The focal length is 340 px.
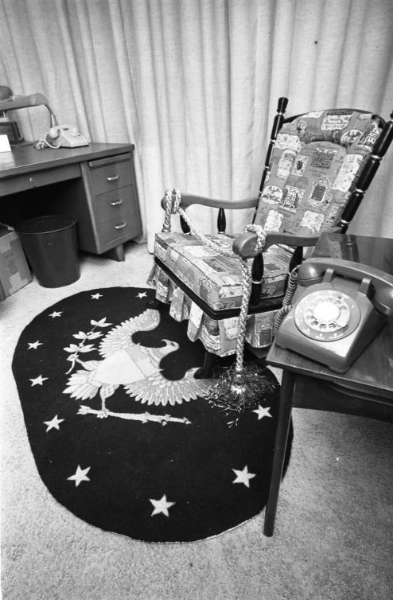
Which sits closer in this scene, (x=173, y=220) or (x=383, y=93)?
(x=383, y=93)

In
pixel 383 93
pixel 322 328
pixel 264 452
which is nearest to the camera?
pixel 322 328

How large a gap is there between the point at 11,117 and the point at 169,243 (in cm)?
179

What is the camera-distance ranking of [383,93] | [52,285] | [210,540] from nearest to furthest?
[210,540], [383,93], [52,285]

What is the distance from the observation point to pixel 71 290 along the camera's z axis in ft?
6.77

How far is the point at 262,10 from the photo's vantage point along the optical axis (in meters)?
1.55

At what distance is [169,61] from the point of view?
190 cm

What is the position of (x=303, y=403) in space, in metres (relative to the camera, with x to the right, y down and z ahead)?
(0.22, 0.21, 0.69)

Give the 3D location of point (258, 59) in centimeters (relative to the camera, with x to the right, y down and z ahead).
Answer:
(30, -116, 164)

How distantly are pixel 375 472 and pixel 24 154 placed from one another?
2244mm

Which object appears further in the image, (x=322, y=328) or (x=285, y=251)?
(x=285, y=251)

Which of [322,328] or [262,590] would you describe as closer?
[262,590]

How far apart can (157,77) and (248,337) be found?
1634mm

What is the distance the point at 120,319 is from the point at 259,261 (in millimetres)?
913

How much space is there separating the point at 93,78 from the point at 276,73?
46.9 inches

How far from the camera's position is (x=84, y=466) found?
1.07m

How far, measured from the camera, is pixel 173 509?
0.94 m

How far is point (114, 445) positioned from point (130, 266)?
1.39 meters

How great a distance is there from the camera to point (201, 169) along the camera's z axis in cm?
207

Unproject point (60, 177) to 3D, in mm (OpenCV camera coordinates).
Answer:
(-730, -656, 1830)

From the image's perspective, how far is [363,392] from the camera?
1.96ft

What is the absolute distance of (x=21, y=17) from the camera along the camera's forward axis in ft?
6.96

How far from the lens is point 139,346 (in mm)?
1572
